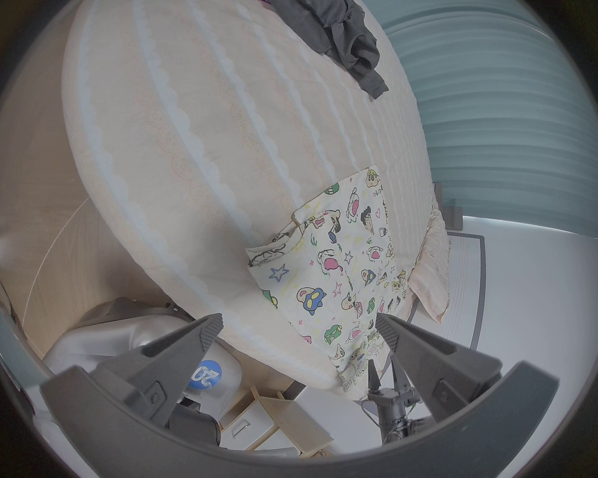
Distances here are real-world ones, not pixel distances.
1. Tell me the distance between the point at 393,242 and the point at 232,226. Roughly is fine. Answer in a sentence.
The real-world distance between the point at 393,242 and the point at 232,226 is approximately 45 cm.
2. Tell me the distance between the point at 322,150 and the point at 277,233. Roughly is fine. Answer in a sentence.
The real-world distance between the point at 322,150 and the point at 277,233 is approximately 14 cm.
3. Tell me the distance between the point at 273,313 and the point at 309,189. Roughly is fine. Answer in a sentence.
The real-world distance between the point at 273,313 and the point at 309,189 is approximately 17 cm.
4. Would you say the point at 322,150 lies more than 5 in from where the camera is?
Yes
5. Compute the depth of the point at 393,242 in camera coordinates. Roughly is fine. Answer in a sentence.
The z-distance from the camera to the point at 393,242 is 43 cm.
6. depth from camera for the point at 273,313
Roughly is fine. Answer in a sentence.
From the viewpoint of this photo, the point at 273,313 is 19 cm away.
